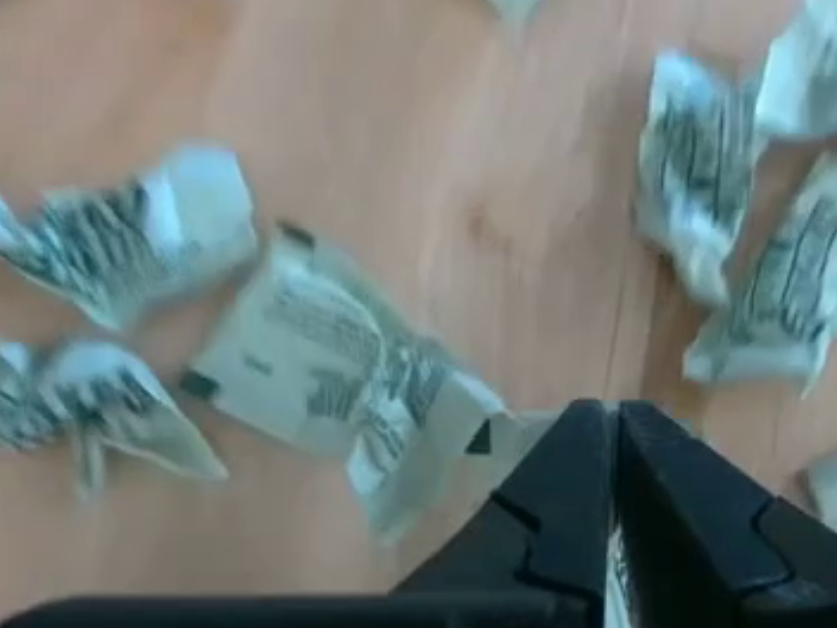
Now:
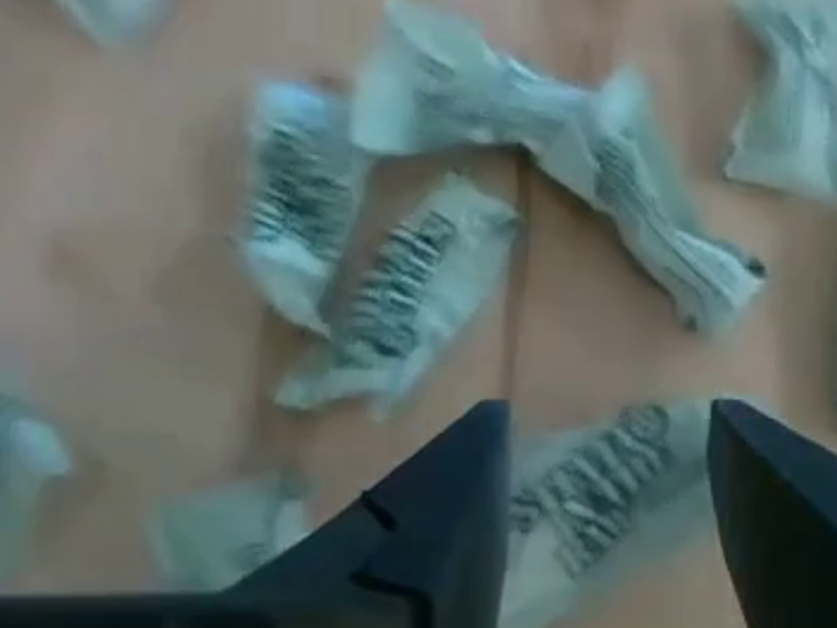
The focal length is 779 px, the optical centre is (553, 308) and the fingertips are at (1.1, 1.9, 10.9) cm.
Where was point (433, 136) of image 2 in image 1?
[827, 120]
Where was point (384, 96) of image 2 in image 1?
[786, 78]
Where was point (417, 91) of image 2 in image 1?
[815, 75]
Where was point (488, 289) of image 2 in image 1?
out of view
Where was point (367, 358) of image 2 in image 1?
[773, 337]
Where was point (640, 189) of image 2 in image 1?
out of view
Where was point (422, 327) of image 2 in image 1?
[822, 311]
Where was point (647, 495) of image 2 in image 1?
out of view
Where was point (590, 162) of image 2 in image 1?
out of view
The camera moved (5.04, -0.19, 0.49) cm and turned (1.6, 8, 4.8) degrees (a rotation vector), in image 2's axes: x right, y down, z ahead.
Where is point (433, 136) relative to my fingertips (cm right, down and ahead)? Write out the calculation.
In image 1: (827, 120)
Lens distortion: small
With the camera's turn undone = (827, 120) rotated by (-1.6, -8, -4.8) degrees = (694, 132)
Disparity in x = 694 - 433 = 261 px
Pixels from centre = 694 - 553 = 141 px
Depth = (focal length * move right - pixels from centre * move ahead) / disparity = (779 * 5.04 - 141 * 0.49) / 261 = (3926.16 - 69.09) / 261 = 3857.07 / 261 = 14.8 cm
Right of the camera = (x - centre x) * depth / focal length = (433 - 553) * 14.8 / 779 = -2.3 cm
Down from the camera = (y - centre y) * depth / focal length = (136 - 308) * 14.8 / 779 = -3.3 cm
From the fingertips = (right, down, depth) - fingertips = (-2.3, -3.3, 14.8) - (1.1, 1.9, 10.9) = (-3.4, -5.2, 3.9) cm
Would closing now pinch that exact spot? no
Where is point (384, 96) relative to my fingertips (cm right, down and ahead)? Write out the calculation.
In image 1: (786, 78)
Lens distortion: small
With the camera's turn undone = (786, 78) rotated by (-1.6, -8, -4.8) degrees = (652, 94)
Disparity in x = 652 - 384 = 268 px
Pixels from centre = 652 - 553 = 99 px
Depth = (focal length * move right - pixels from centre * move ahead) / disparity = (779 * 5.04 - 99 * 0.49) / 268 = (3926.16 - 48.51) / 268 = 3877.65 / 268 = 14.5 cm
Right of the camera = (x - centre x) * depth / focal length = (384 - 553) * 14.5 / 779 = -3.1 cm
Down from the camera = (y - centre y) * depth / focal length = (96 - 308) * 14.5 / 779 = -3.9 cm
From the fingertips = (right, down, depth) - fingertips = (-3.1, -3.9, 14.5) - (1.1, 1.9, 10.9) = (-4.2, -5.8, 3.6) cm
Would closing now pinch that exact spot? no
